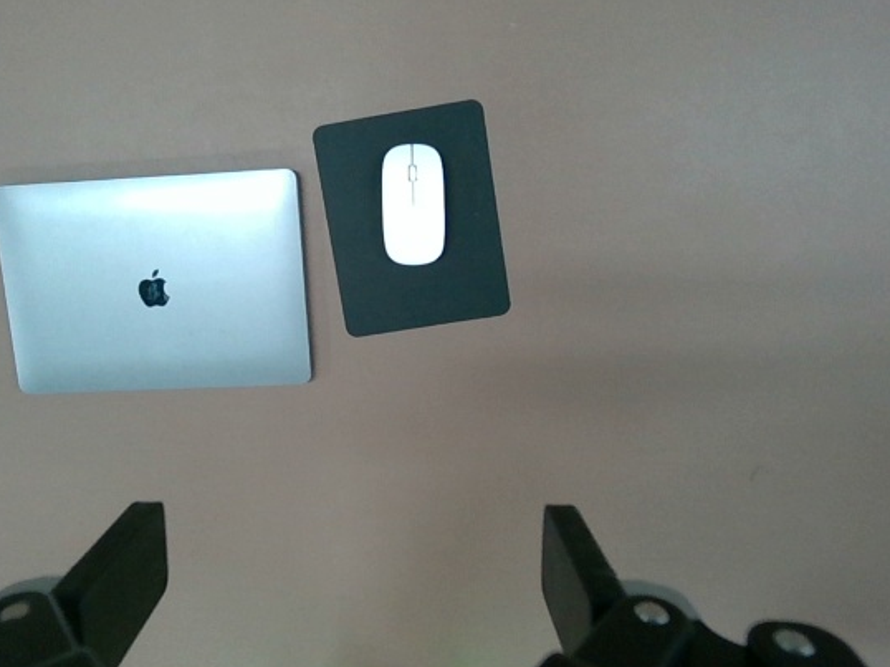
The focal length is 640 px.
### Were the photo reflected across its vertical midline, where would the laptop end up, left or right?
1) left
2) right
2) right

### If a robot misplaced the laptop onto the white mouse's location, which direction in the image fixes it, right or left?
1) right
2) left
2) left

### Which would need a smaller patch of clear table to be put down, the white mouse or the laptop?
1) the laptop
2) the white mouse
2) the white mouse

